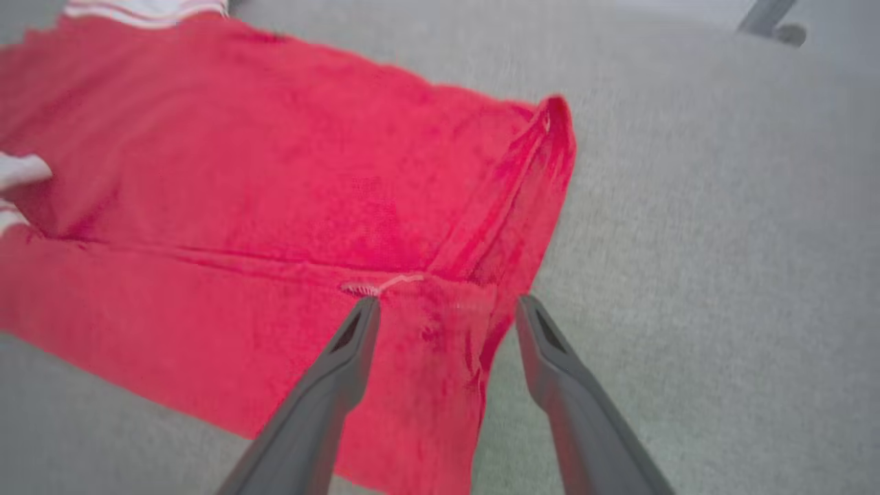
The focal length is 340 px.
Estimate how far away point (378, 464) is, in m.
0.156
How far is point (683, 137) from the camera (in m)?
0.210
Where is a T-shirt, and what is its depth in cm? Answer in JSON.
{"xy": [240, 172], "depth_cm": 20.9}
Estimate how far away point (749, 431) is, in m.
0.152
